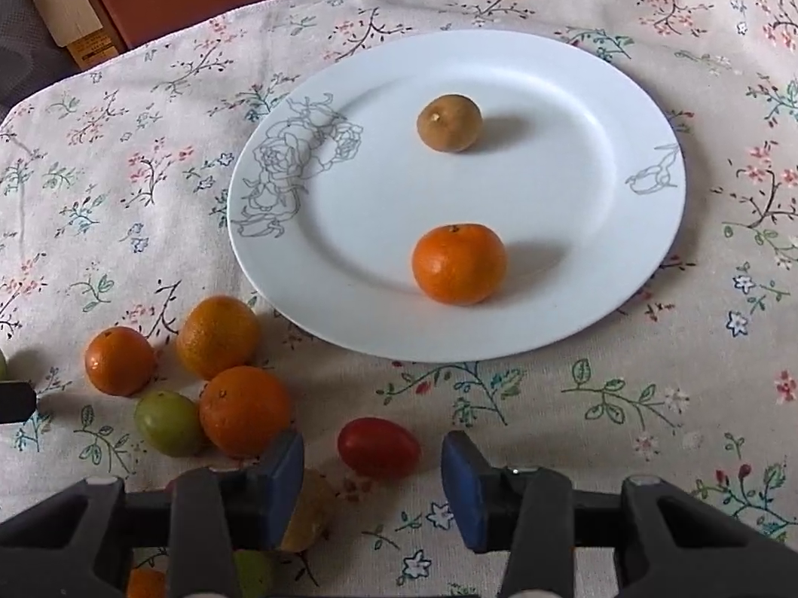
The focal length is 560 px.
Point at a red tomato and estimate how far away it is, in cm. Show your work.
Pixel: (379, 447)
Opposite edges: (337, 437), (419, 461)
Apparent size = sqrt((419 - 337)^2 + (461 - 437)^2) = 85 px
Physical size: about 2.8 cm
Distance from the camera = focal length * physical size / apparent size = 560 * 2.8 / 85 = 18.4 cm
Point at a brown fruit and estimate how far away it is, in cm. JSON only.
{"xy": [449, 123], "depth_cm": 23.3}
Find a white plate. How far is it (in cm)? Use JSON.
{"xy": [603, 257], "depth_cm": 19.9}
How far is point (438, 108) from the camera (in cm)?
23.4
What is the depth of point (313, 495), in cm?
16.8
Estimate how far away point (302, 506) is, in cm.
16.4
